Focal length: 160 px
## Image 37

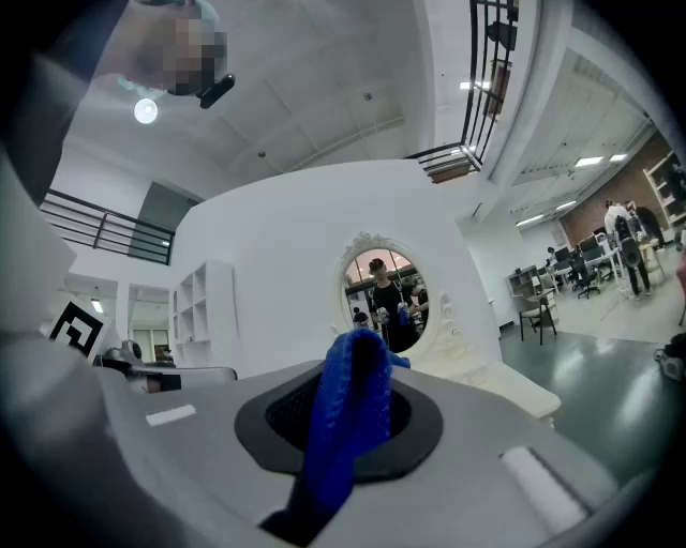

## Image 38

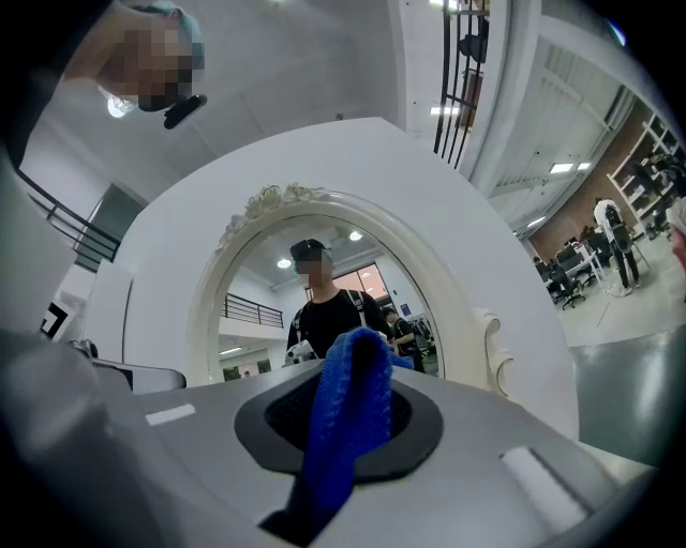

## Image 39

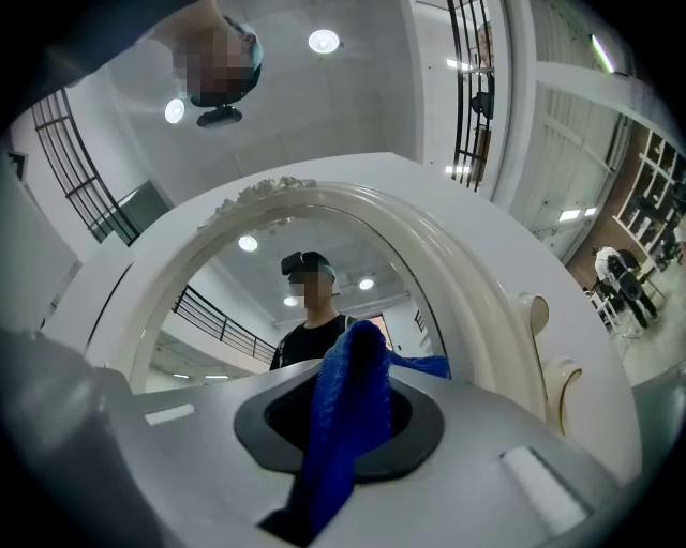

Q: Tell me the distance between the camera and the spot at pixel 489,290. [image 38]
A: Around 214 millimeters.
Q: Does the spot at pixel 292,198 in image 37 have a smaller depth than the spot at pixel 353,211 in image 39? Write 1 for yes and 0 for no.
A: 0
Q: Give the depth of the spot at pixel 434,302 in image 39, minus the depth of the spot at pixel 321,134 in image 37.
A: -3385 millimeters.
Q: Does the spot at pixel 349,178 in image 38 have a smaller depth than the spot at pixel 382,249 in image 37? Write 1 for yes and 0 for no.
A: 1
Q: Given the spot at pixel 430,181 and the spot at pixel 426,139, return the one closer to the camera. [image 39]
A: The spot at pixel 430,181.
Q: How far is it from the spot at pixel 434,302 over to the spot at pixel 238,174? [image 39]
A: Around 4600 millimeters.
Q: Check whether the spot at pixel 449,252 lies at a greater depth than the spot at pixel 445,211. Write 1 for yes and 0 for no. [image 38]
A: 0
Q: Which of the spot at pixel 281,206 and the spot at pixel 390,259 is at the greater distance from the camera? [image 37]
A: The spot at pixel 281,206.
